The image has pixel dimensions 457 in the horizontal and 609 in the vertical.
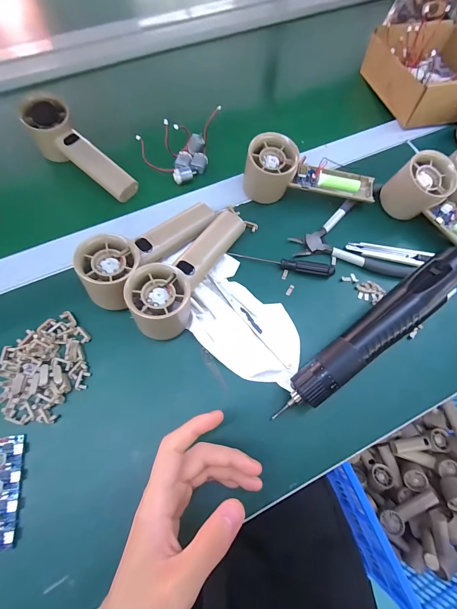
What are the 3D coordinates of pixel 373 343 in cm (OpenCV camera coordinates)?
(13.0, 3.5, 26.0)

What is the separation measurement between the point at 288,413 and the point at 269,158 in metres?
0.278

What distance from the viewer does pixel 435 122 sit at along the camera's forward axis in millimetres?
409

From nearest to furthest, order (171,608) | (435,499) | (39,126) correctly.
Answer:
(171,608), (39,126), (435,499)

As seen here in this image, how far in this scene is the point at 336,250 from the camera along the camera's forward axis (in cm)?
33.7

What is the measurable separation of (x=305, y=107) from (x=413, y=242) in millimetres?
321

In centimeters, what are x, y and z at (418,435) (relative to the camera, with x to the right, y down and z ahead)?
(50.4, 34.9, 77.0)

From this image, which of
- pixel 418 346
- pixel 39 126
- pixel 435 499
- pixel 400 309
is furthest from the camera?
pixel 435 499

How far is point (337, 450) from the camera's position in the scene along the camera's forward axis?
10.68 inches

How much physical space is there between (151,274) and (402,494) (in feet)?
2.883

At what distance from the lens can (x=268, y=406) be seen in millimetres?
285

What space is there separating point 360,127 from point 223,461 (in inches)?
19.14

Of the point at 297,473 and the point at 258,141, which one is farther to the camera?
the point at 258,141

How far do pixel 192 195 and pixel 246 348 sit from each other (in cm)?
20.2

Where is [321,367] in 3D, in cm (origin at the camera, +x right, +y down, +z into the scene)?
(8.4, 5.7, 26.3)

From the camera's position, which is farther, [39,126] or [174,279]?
[39,126]

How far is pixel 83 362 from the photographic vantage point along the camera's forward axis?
0.287m

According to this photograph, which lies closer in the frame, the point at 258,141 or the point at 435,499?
the point at 258,141

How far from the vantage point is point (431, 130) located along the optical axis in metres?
0.414

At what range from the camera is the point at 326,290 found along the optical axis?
1.084ft

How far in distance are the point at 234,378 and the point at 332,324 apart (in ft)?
0.405

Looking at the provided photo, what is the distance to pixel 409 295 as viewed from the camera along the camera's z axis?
26.5 centimetres

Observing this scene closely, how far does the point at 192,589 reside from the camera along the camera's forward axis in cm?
17.7
